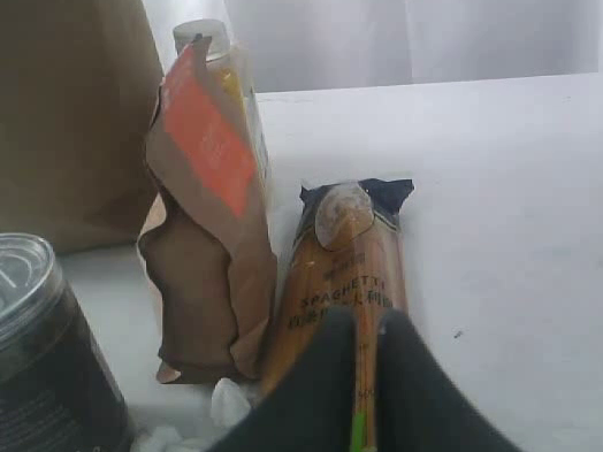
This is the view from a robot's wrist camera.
1. Relative to my fingertips, how far to the side is the pasta packet seen at (344, 253) in centimeters?
left 1.2 cm
